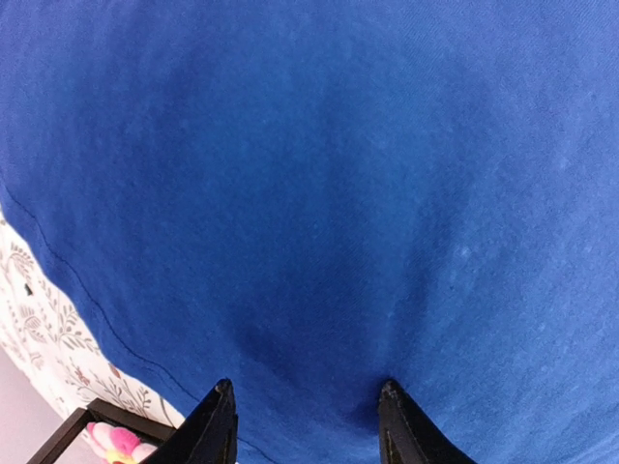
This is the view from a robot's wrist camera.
The spot at pixel (x=177, y=171) sits 88 mm from the camera.
From the look of it, the spot at pixel (x=517, y=201) is 65 mm from the camera.
The distance from the camera to the spot at pixel (x=440, y=34) is 59 mm.
The z-distance from the camera to the spot at pixel (x=254, y=151) is 80 mm.
From the viewpoint of this photo, the spot at pixel (x=135, y=134) is 88 mm away.
The camera is separated from the spot at pixel (x=232, y=337) by 99 mm.
The spot at pixel (x=441, y=303) is at a depth of 77 mm.
